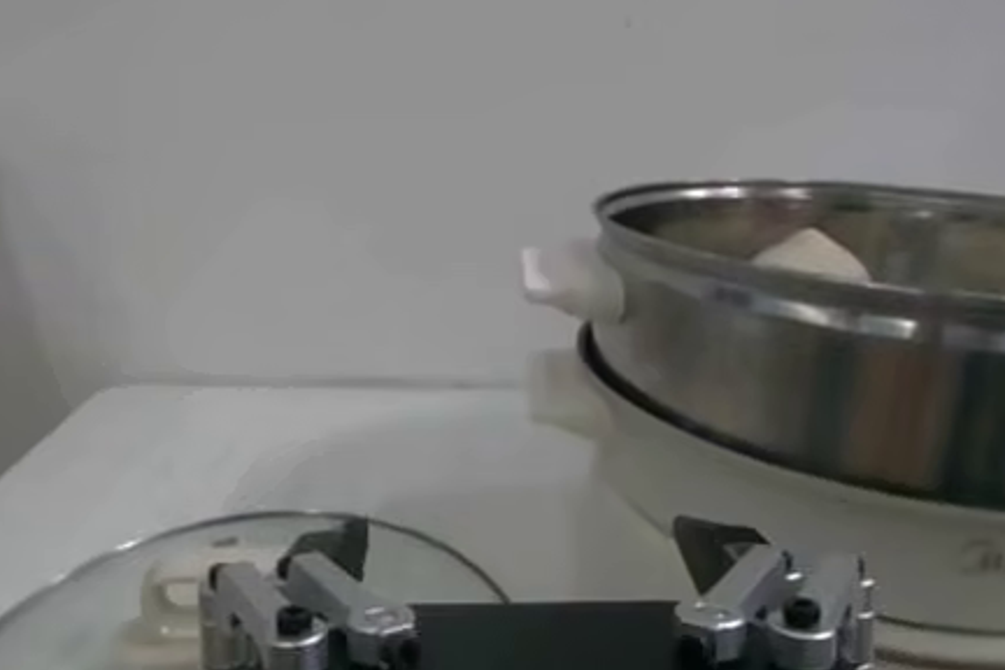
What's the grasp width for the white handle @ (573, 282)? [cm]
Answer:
Close to 4.4 centimetres.
